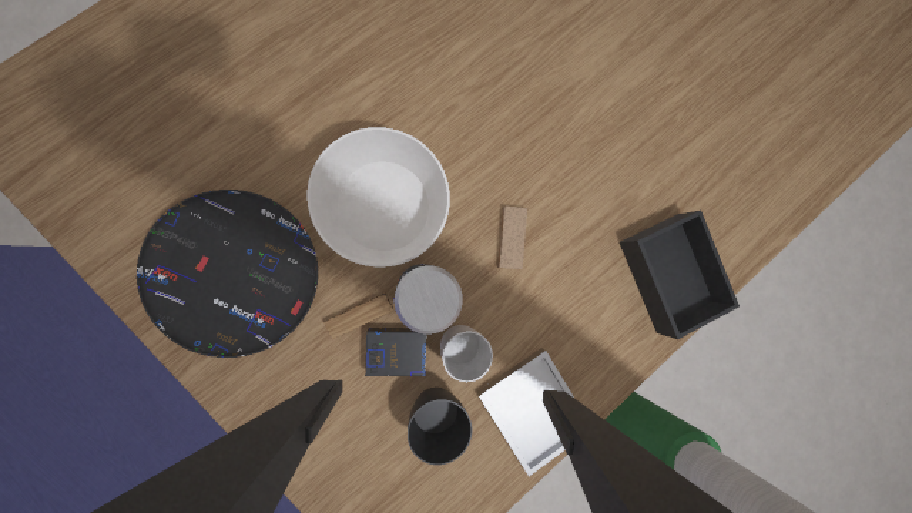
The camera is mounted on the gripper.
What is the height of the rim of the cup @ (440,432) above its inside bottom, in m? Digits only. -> 0.056
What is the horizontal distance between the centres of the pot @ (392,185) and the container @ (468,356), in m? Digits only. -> 0.203
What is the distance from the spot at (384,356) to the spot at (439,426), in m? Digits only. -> 0.119
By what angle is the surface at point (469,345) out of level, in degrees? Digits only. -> 1
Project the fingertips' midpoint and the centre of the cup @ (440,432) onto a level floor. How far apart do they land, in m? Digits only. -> 0.149
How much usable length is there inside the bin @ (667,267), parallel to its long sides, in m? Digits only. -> 0.130
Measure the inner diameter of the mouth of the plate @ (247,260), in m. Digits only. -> 0.190
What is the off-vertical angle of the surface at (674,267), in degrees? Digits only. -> 90
